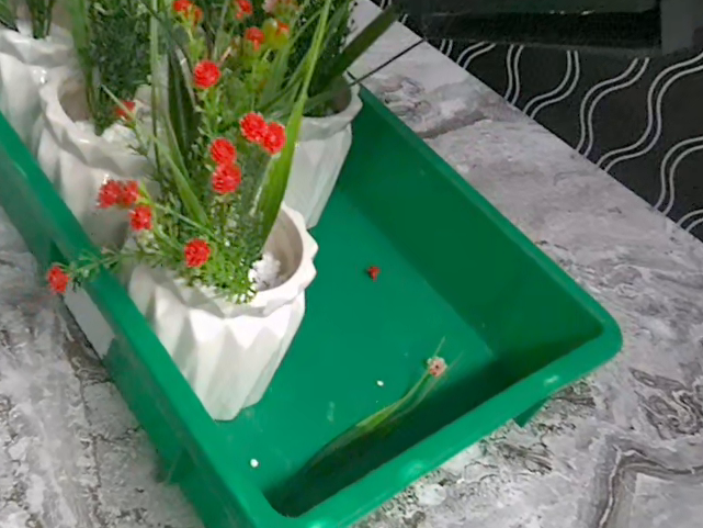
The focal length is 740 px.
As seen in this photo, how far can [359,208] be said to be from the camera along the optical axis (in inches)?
20.19

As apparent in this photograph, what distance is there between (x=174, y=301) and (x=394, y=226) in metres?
0.222

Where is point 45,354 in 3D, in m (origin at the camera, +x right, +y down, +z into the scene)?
(-0.153, 0.041, 0.344)

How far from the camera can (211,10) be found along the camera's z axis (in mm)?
365

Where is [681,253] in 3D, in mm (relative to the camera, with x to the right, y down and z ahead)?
(243, -3, 637)

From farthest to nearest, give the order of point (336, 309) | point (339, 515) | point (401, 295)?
point (401, 295) > point (336, 309) > point (339, 515)

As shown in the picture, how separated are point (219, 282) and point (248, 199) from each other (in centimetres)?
3.3

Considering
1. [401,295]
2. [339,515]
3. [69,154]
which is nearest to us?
[339,515]

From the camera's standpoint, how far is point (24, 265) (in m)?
0.377

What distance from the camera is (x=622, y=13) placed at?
27.6 centimetres

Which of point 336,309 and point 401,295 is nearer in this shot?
point 336,309

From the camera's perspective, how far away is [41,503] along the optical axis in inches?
11.43

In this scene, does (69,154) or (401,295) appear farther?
(401,295)

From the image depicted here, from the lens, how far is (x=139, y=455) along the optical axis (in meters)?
0.326

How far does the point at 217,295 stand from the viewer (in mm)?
293

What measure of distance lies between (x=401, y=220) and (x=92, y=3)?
9.08 inches

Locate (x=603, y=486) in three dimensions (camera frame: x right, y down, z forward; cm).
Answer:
(13.2, 11.5, 42.9)

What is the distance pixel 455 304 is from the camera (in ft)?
1.567

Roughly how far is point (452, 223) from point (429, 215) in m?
0.016

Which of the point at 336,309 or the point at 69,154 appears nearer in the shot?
the point at 69,154

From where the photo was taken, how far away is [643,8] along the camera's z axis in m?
0.267

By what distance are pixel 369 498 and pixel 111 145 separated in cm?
19.4

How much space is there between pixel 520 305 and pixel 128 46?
0.252m
